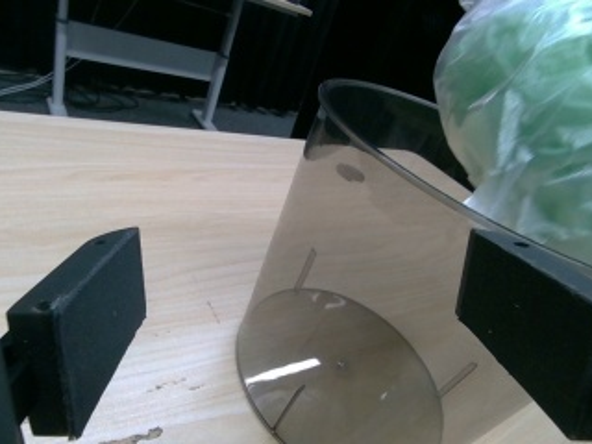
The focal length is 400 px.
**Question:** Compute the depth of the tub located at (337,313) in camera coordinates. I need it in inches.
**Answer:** About 6.3 inches.

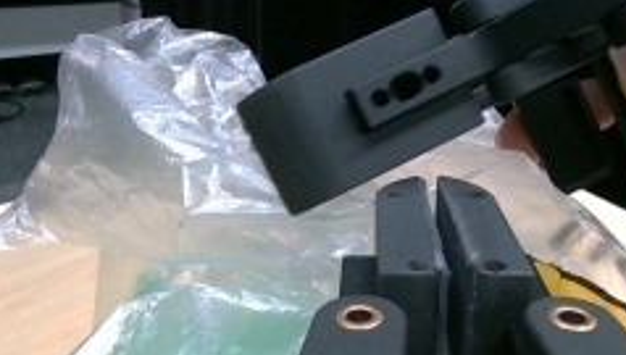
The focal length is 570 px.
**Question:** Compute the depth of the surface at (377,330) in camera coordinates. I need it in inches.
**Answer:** About 2.7 inches.

